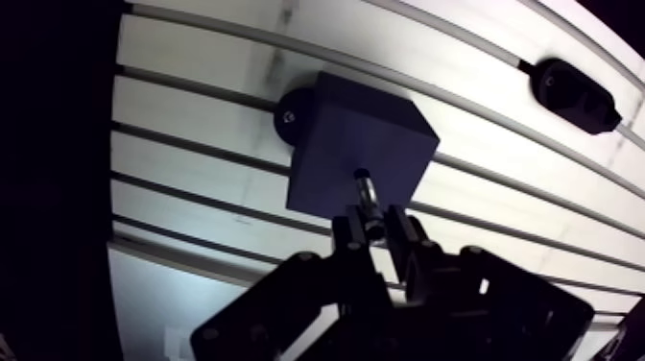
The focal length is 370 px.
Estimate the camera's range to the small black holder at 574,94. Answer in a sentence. That's 22.5 centimeters.
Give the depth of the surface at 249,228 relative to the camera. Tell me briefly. 33.1 centimeters.
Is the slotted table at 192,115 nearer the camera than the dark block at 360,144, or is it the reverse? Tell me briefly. the dark block
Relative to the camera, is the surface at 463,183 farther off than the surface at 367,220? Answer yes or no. Yes.
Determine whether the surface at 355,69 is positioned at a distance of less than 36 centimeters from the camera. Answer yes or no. Yes.
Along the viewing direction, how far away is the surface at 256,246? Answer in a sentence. The surface at 256,246 sits about 34.2 centimeters away.
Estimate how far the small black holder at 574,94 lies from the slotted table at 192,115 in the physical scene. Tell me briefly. About 30.1 centimeters apart.
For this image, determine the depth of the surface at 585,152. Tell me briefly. Depth: 28.3 centimeters.
